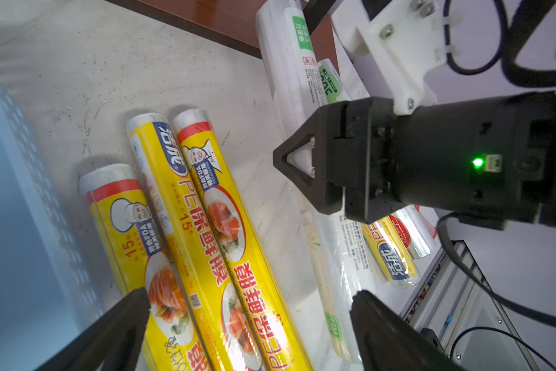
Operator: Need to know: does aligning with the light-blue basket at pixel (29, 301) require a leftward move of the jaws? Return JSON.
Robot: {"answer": true}
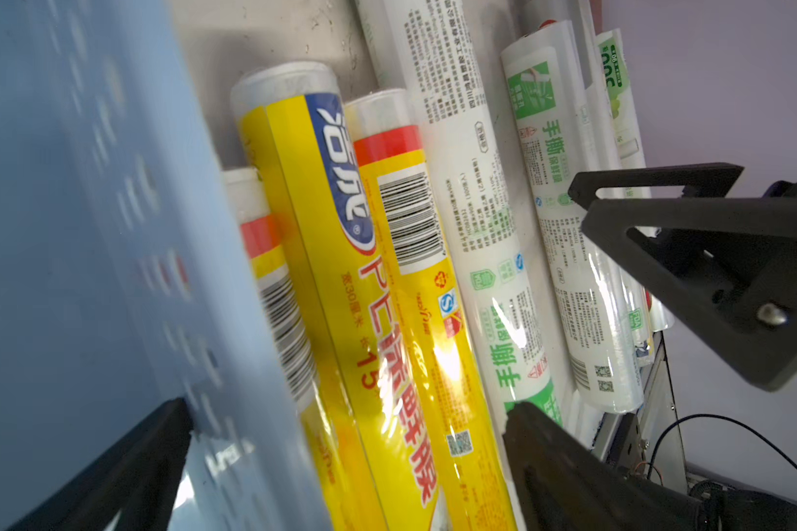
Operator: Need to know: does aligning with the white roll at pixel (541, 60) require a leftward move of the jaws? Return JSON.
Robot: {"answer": false}
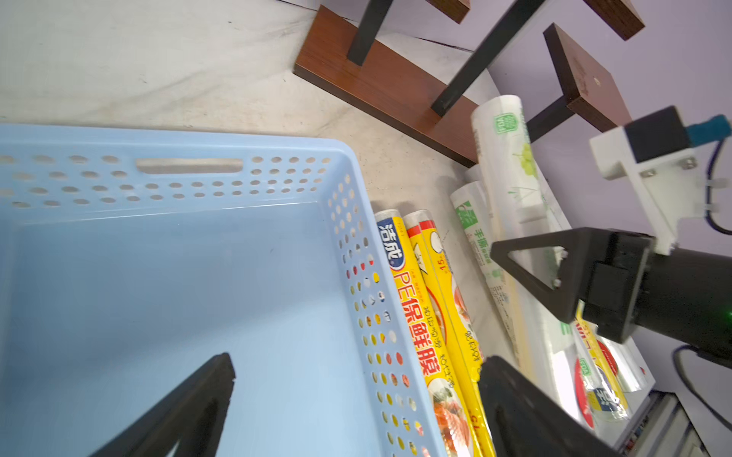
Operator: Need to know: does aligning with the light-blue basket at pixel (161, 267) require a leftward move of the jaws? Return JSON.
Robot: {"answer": true}
